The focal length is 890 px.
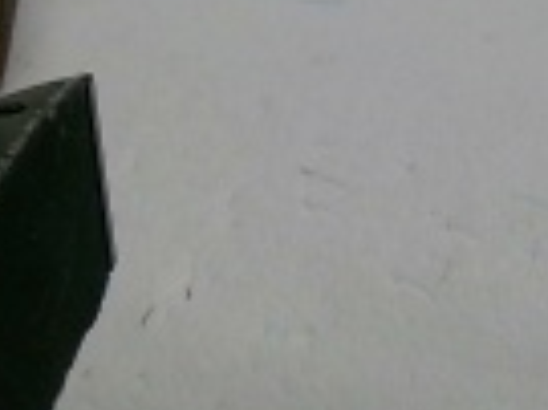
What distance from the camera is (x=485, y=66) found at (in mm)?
239

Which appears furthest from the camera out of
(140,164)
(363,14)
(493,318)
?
(363,14)

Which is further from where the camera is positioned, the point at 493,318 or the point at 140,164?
the point at 140,164

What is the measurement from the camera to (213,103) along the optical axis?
237 mm

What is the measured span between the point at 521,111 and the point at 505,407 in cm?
8.7

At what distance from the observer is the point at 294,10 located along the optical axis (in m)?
0.263

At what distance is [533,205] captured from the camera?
20.5 cm

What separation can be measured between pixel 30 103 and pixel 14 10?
17.6 centimetres

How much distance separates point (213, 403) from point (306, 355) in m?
0.021

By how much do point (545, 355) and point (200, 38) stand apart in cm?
13.5

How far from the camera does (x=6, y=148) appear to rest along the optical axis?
92mm

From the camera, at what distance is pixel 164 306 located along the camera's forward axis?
0.195m

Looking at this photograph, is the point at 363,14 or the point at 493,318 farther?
the point at 363,14

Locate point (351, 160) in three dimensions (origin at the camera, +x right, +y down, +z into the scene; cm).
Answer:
(2.0, -1.1, 21.9)

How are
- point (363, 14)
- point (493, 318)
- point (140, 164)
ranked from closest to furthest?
point (493, 318) < point (140, 164) < point (363, 14)

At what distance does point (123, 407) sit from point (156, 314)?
0.022m

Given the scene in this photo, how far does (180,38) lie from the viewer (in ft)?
0.844

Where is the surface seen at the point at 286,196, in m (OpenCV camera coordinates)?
(0.003, -0.002, 0.213)

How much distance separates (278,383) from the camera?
0.589ft

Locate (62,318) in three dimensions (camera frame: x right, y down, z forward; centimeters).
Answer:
(-2.3, 1.3, 10.2)

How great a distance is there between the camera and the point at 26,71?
253 mm
